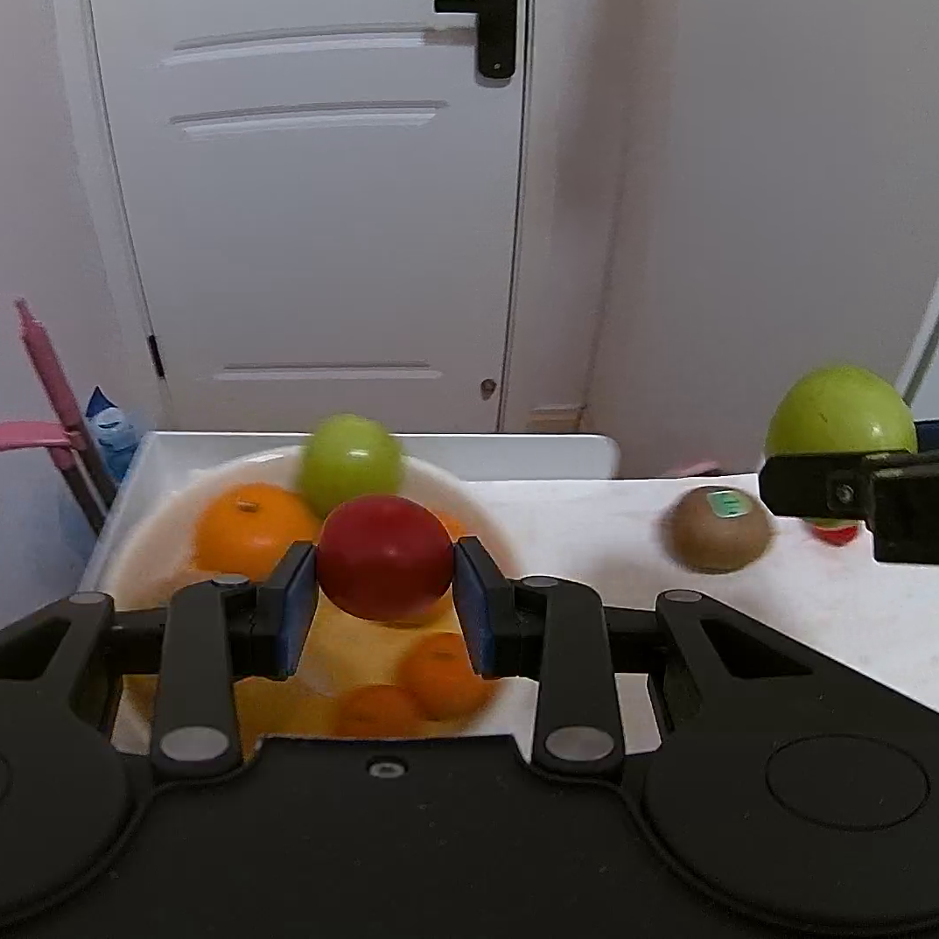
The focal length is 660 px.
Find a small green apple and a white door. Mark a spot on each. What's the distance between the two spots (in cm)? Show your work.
Small green apple: pixel (353, 465), depth ≈ 29.6 cm
White door: pixel (327, 152), depth ≈ 107.3 cm
Difference in the image plane ≈ 48.1 cm
Depth difference = 107.3 − 29.6 = 77.7 cm
Straight-line distance = √(difference in the image plane² + depth difference²) = √(48.1² + 77.7²) = 91.4 cm
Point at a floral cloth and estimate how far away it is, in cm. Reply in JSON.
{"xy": [922, 642], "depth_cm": 25.8}
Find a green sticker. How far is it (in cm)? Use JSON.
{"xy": [726, 503], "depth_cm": 30.6}
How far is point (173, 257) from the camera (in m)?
1.201
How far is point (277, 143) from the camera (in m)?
1.061
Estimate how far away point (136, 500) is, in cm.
32.3
